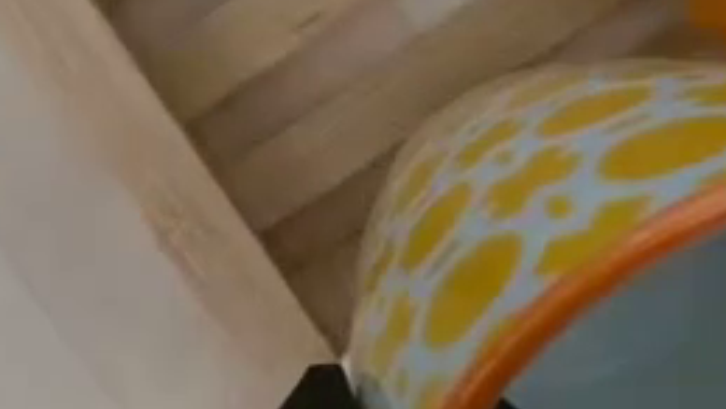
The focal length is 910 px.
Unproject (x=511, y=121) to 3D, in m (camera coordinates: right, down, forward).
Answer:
(0.020, -0.011, 0.128)

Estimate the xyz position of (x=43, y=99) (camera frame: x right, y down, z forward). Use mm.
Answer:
(-62, -20, 172)

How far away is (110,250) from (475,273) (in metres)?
0.111

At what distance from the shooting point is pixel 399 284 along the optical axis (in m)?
0.106

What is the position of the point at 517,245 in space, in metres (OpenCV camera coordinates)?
(0.014, 0.004, 0.087)

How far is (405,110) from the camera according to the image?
18.0 centimetres

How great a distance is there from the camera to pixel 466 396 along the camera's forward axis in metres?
0.074

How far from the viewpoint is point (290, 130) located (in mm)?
177

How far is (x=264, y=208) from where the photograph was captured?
17.9 centimetres

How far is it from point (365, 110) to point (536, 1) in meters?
0.038

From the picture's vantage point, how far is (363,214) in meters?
0.183

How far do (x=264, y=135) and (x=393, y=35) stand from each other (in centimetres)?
3.1

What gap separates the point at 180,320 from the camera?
0.186 m

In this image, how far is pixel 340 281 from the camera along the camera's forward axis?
0.184 m

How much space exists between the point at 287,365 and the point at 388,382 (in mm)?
104

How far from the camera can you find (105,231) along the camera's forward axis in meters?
0.179

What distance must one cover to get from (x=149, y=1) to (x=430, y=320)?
10.4 cm

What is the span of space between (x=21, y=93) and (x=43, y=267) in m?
0.035
